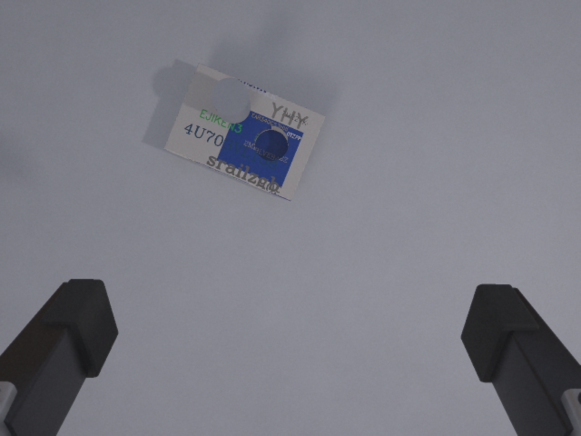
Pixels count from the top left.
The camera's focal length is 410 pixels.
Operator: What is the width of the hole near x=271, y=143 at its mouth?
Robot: ~2.2 cm
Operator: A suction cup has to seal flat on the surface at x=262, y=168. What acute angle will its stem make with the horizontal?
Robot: ~90 degrees
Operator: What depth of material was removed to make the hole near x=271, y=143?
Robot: ~1.2 cm
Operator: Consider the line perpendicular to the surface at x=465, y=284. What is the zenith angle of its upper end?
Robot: ~0 degrees
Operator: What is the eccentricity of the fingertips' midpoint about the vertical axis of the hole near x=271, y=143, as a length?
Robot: ~7.0 cm
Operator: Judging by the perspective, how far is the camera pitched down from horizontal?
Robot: ~87 degrees
